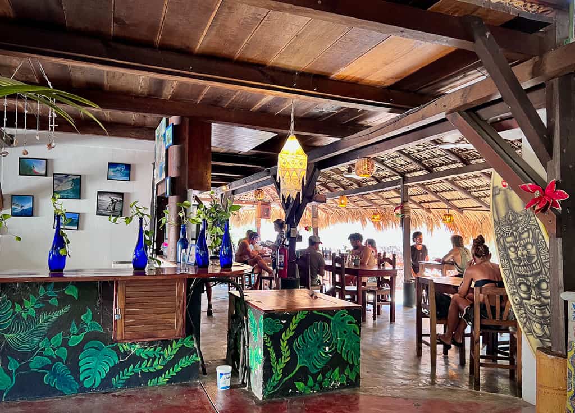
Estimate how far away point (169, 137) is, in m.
4.727
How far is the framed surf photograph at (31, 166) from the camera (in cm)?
562.1
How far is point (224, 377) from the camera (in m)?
3.437
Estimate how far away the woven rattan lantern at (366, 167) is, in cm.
640.2
